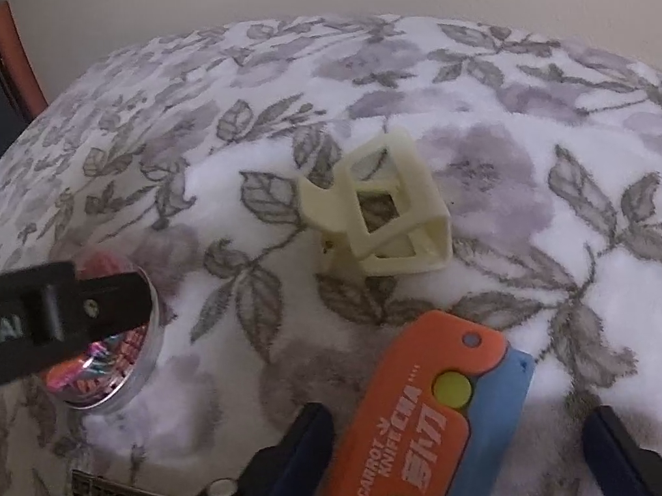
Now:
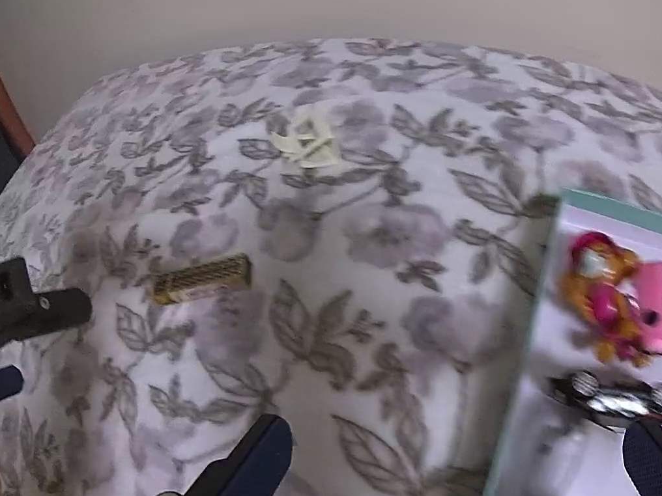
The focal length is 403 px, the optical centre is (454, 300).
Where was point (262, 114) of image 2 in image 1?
[290, 124]
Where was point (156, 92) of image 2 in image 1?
[153, 75]
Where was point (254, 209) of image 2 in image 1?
[255, 363]
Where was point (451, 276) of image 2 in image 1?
out of view
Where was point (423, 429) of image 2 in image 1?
out of view
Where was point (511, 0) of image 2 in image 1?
out of view
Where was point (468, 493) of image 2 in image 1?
out of view
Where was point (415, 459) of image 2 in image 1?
out of view
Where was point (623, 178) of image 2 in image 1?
out of view
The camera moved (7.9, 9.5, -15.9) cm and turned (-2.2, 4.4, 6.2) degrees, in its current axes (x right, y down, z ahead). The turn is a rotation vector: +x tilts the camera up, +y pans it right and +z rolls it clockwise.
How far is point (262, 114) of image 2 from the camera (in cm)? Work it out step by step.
Match in image 1: (290, 124)
Lens distortion: too large to triangulate
Depth ≈ 34.3 cm
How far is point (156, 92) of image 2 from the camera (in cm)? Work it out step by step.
Match in image 1: (153, 75)
Lens distortion: too large to triangulate
Depth ≈ 39.8 cm
